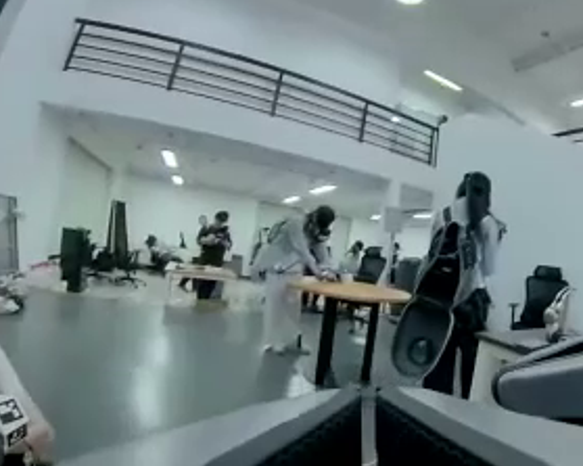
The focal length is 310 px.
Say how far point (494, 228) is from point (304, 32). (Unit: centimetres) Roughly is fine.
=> About 503 centimetres.
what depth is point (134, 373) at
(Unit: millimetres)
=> About 2140 millimetres.
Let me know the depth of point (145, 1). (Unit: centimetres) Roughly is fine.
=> About 416 centimetres.
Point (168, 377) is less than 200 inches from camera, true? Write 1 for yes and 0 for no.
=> 1
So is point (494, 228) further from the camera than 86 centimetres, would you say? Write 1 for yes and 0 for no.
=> 1
